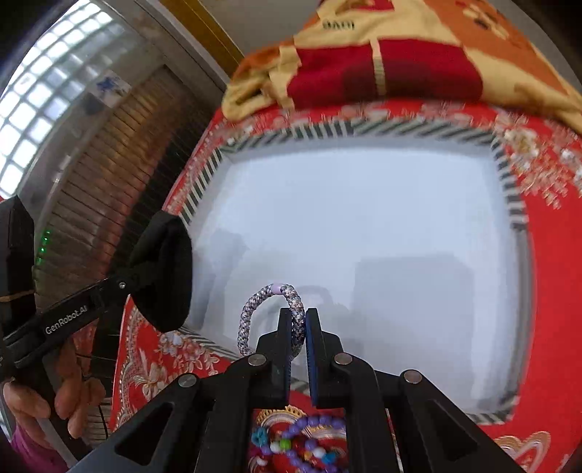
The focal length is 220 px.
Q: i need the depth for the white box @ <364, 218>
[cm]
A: Looks like 18 cm.
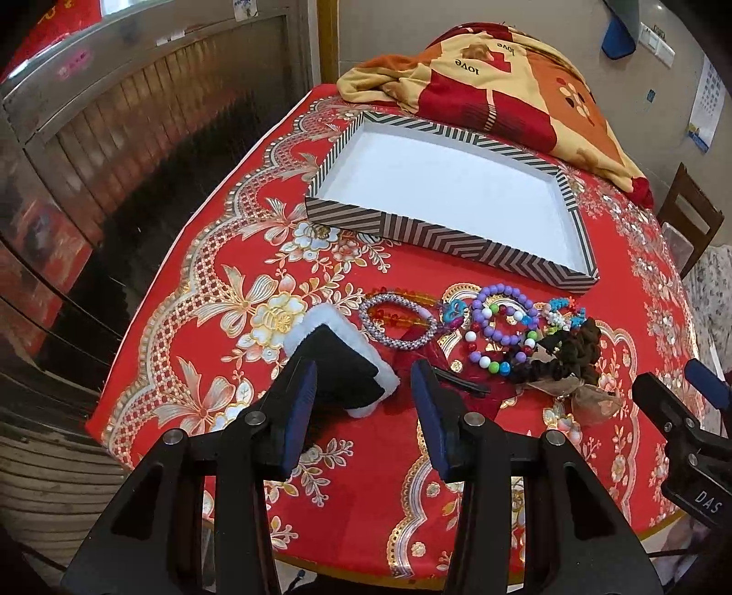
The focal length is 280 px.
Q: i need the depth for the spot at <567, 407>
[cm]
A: Looks like 20 cm.
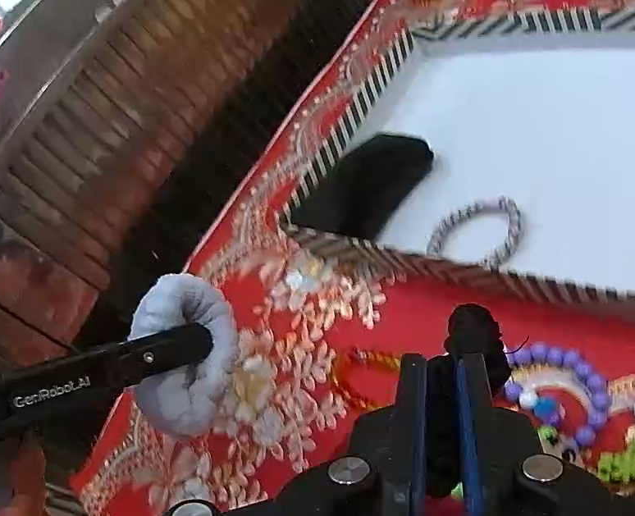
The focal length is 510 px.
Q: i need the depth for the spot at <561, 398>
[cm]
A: Looks like 22 cm.
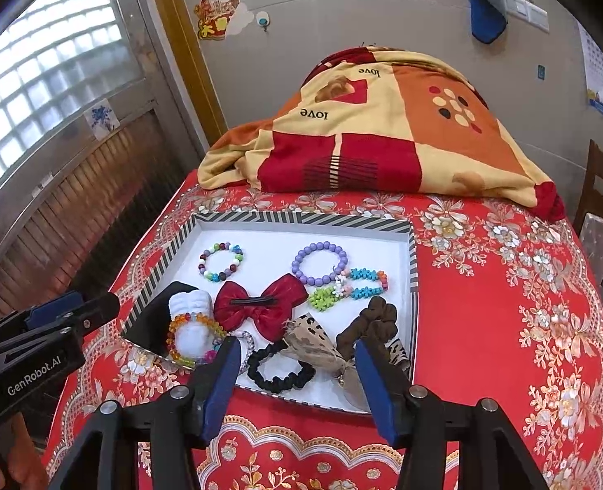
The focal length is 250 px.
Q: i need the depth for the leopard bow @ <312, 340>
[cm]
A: Looks like 21 cm.
